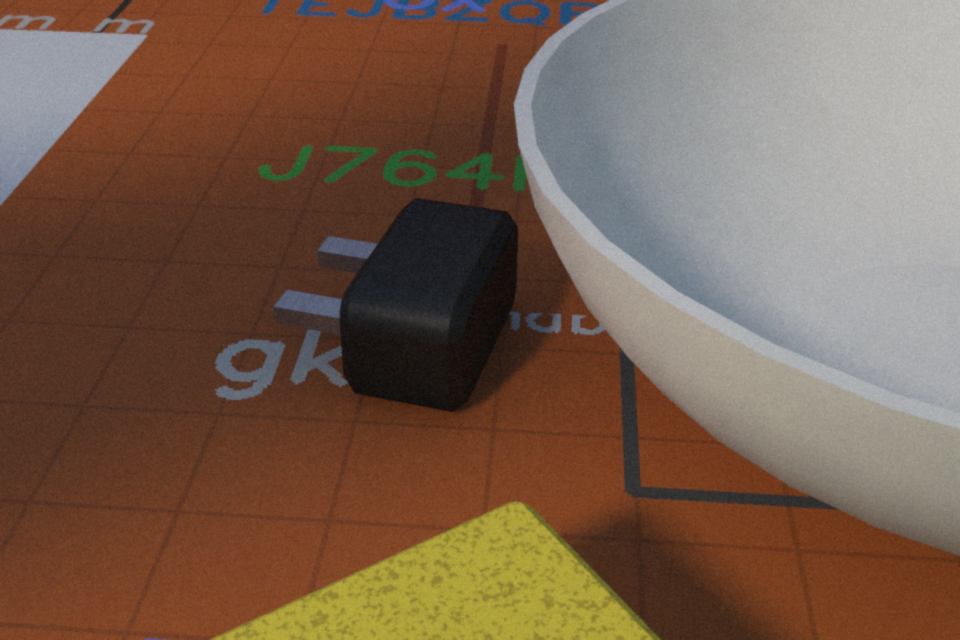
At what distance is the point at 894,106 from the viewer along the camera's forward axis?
0.912 feet

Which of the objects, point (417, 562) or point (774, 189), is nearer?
point (417, 562)

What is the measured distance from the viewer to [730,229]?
0.258 metres

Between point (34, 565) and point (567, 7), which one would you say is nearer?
point (34, 565)

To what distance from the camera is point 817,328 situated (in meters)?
0.239

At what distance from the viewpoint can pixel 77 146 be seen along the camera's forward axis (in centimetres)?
31.4

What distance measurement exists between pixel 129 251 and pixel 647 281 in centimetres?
15.5

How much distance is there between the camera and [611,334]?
0.599 feet

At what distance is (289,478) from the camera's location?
206 millimetres

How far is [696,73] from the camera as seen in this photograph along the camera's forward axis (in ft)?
0.868

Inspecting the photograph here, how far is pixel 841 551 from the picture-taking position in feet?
0.630

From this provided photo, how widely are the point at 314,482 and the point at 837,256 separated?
5.19 inches

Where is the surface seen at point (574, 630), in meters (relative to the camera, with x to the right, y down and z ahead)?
(0.012, 0.038, 0.140)

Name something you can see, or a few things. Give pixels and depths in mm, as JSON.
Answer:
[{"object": "charger", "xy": [417, 302], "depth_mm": 208}]

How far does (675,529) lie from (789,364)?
0.209ft

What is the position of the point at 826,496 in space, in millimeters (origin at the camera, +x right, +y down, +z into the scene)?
(50, 25, 163)

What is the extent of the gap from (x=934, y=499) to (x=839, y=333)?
0.098 metres

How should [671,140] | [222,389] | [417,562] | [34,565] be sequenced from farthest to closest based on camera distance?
[671,140]
[222,389]
[34,565]
[417,562]
